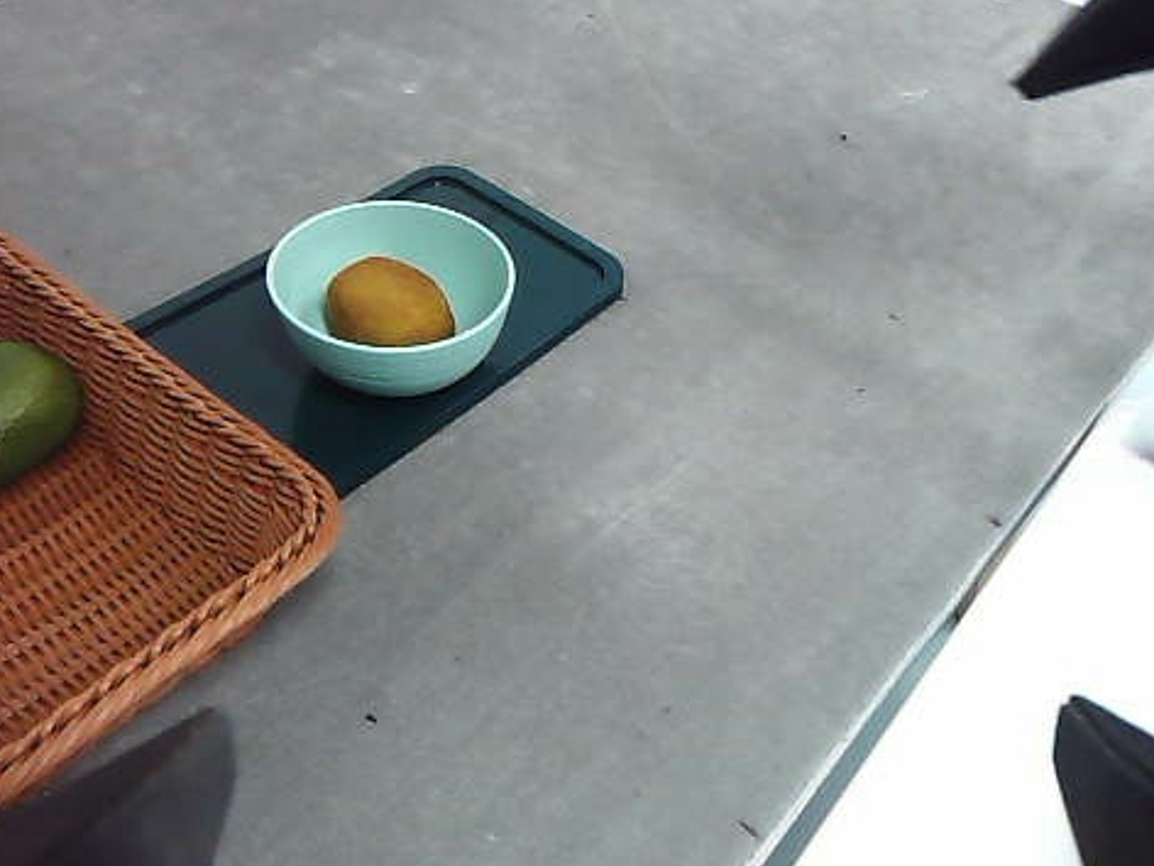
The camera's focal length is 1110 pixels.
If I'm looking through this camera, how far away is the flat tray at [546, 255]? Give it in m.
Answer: approximately 0.668 m
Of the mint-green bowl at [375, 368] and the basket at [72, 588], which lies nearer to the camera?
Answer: the basket
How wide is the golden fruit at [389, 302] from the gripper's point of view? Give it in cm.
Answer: approximately 6.1 cm
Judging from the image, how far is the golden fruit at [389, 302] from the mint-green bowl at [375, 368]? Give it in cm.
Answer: approximately 3.9 cm
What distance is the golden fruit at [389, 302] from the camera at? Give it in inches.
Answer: approximately 21.8 in
